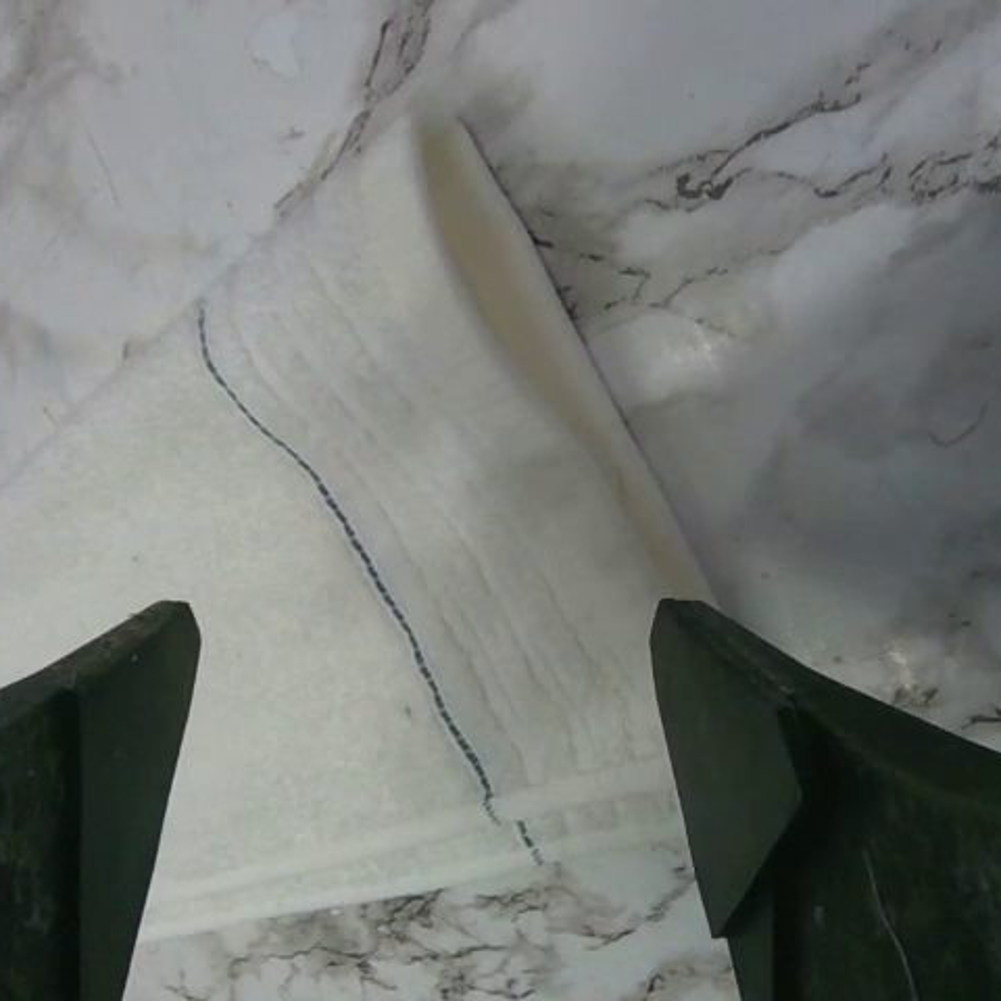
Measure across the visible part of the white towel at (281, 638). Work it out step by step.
Real size: about 16.3 cm
Endpoints: (77, 415), (495, 872)
Size in pixels = sqrt((495 - 77)^2 + (872 - 415)^2) = 619 px
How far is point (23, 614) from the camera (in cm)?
30.0
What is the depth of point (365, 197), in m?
0.17
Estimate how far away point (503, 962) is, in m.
0.23
